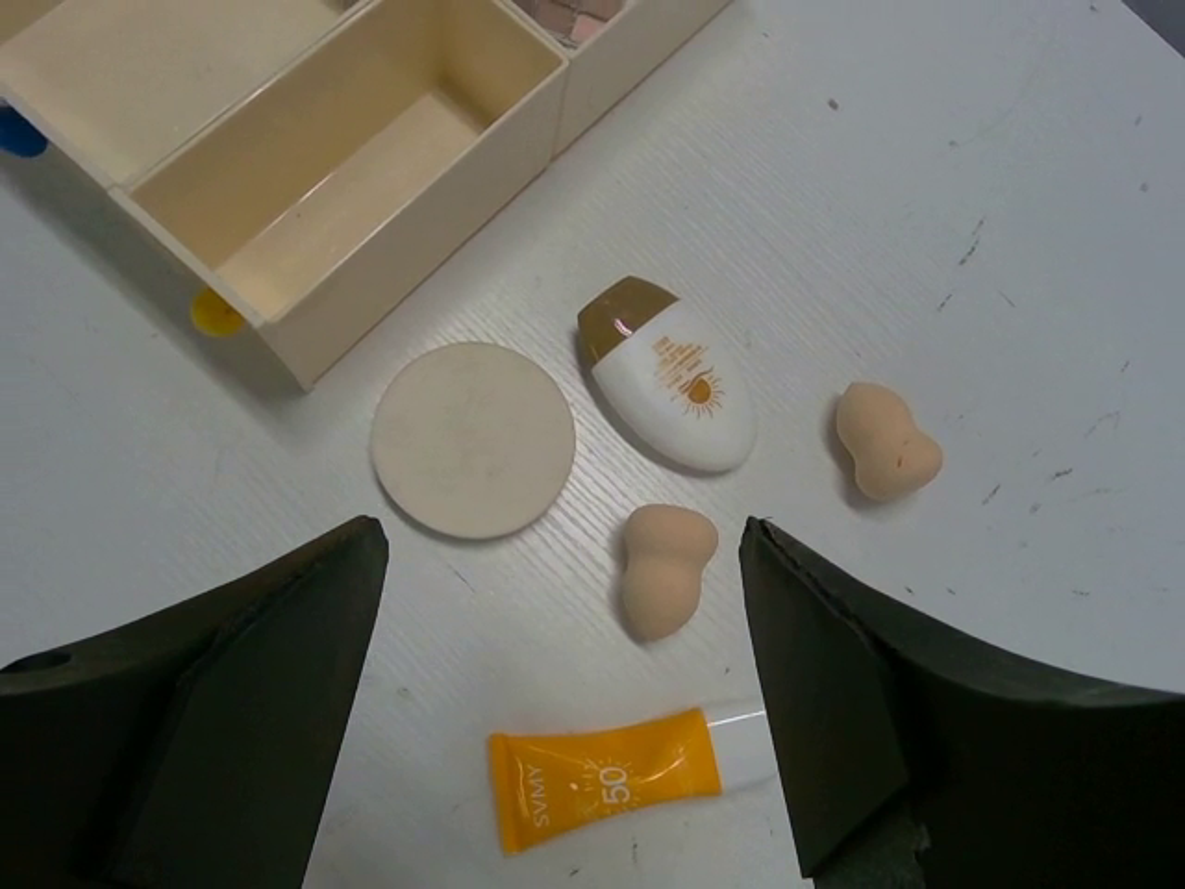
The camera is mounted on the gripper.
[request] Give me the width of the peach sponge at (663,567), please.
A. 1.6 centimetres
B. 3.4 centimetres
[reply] B
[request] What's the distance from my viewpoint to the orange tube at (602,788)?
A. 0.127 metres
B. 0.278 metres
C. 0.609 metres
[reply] B
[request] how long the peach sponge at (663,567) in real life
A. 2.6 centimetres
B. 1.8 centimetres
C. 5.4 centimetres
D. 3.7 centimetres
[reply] C
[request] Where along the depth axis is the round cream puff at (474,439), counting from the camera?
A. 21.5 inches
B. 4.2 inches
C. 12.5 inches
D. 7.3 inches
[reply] C
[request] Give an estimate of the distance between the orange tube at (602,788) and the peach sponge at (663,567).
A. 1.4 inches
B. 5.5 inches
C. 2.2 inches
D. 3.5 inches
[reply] D
